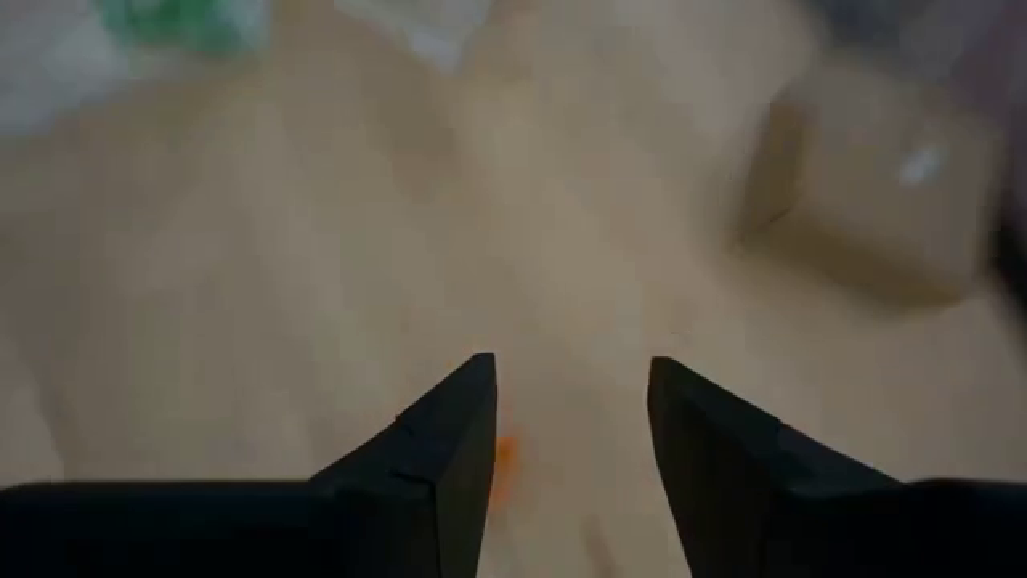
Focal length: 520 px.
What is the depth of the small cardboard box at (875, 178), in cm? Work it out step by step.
Actual size ≈ 12.4 cm
Opposite edges: (761, 136), (991, 222)
Apparent size = √((991 − 761)² + (222 − 136)²) = 246 px
Depth = focal length × actual size ÷ apparent size = 520 × 12.4 ÷ 246 = 26.2 cm
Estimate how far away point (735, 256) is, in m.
0.294
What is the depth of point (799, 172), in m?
0.254
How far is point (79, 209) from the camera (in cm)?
23.0
